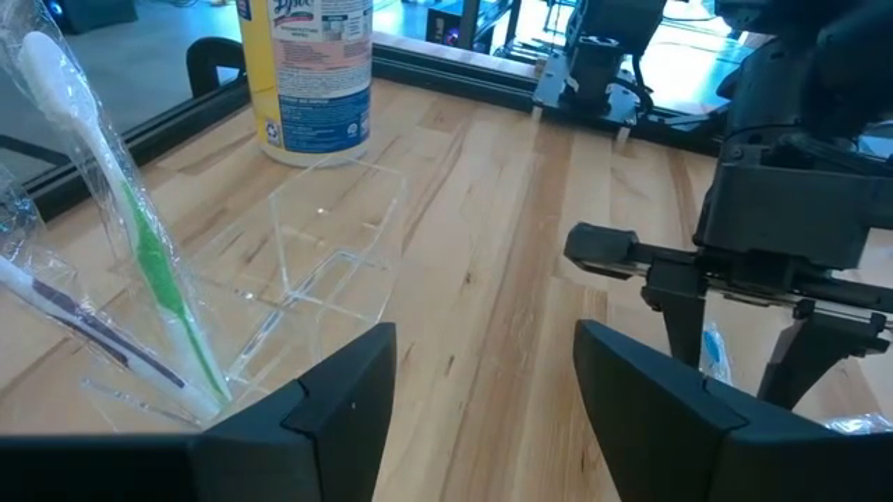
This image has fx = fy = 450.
Q: In which direction and by how much should the end effector translate sideways to align with the toothbrushing station near (x=328, y=258)? Roughly is fine.
A: Something like 4 in left.
Q: The toothbrushing station near (x=328, y=258): how far in front of the fingers, along the direction the hand points? Roughly is fine.
A: About 9 in, forward only.
